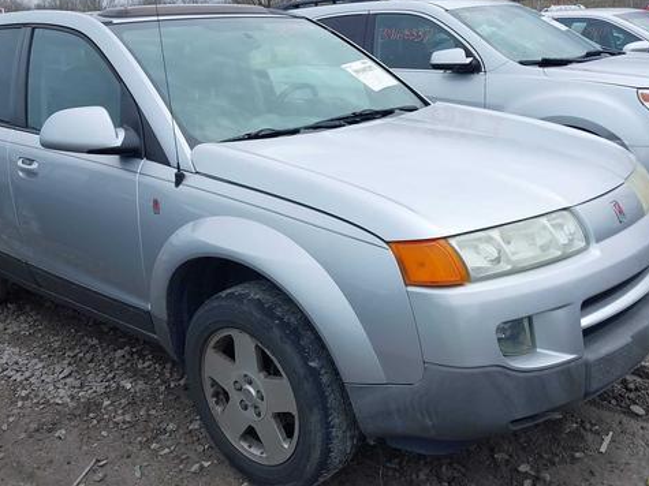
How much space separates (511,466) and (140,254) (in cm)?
168

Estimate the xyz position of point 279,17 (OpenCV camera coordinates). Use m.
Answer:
(-0.24, -1.19, 3.94)

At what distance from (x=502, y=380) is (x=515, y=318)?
0.19 meters

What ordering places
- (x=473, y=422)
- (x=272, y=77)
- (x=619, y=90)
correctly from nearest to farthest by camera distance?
(x=473, y=422) → (x=272, y=77) → (x=619, y=90)

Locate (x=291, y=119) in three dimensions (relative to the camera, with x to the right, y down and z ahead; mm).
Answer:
(-141, -530, 3215)

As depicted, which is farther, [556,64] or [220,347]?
[556,64]

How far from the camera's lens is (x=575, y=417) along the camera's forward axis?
10.5ft

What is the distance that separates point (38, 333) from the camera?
4386mm

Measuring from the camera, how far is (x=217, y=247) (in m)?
2.66

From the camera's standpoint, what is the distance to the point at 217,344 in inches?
111

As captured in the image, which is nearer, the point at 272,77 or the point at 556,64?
the point at 272,77

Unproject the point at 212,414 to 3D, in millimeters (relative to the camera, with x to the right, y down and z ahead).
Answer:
(-439, 671, 2919)

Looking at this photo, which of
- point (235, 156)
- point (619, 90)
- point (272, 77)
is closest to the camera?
point (235, 156)

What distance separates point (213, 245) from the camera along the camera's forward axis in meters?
2.67

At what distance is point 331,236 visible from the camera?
2.38 meters

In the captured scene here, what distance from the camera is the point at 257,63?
3.43 meters

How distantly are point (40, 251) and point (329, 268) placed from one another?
191cm

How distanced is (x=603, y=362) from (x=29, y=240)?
2.72m

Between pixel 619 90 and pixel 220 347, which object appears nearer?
pixel 220 347

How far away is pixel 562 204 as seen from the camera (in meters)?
2.49

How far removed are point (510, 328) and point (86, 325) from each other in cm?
297

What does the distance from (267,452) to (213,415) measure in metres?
0.30

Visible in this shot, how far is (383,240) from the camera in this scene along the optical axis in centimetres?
228
